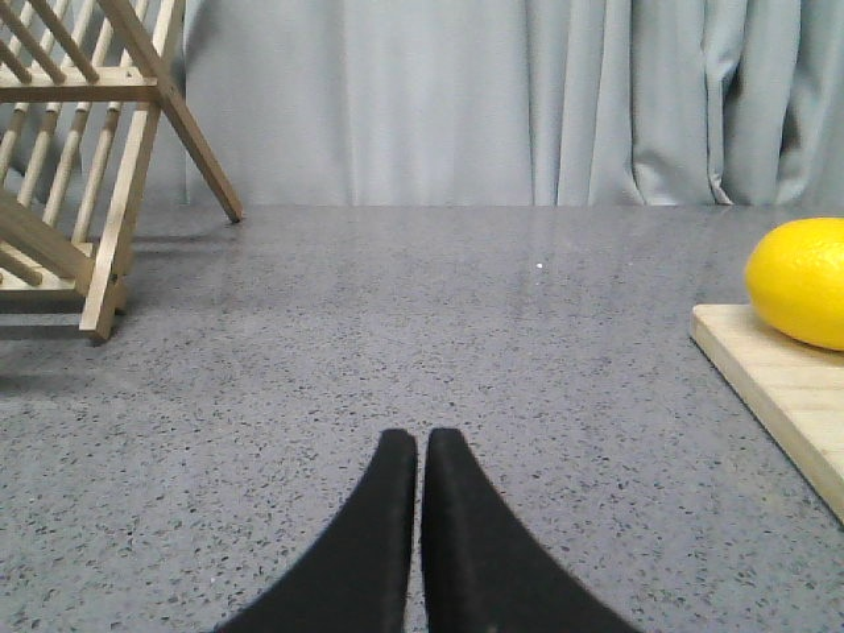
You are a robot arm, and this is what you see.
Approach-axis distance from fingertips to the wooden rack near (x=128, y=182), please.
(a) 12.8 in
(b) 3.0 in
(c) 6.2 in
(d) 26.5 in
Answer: (a) 12.8 in
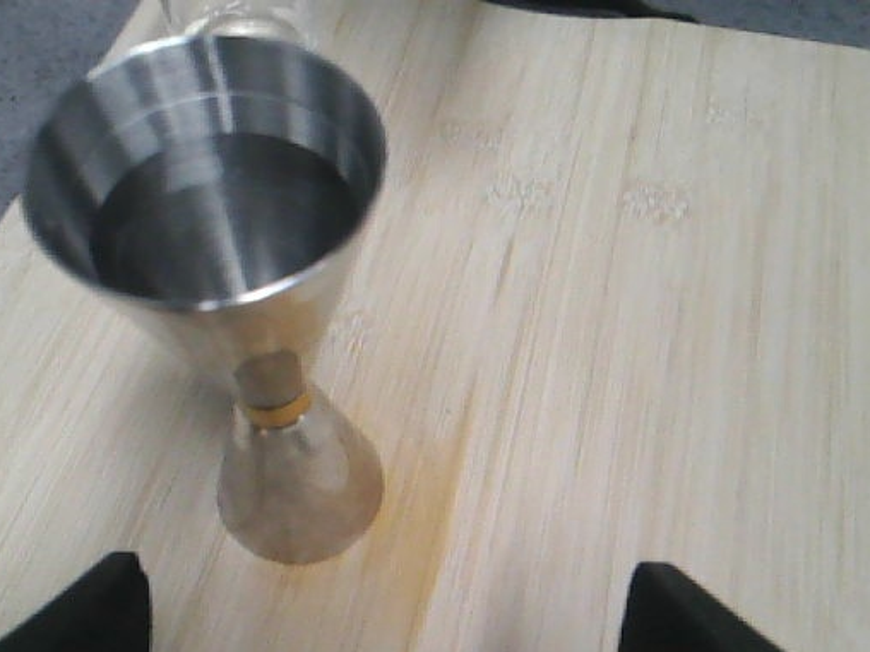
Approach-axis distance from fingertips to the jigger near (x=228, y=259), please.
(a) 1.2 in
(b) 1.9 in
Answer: (a) 1.2 in
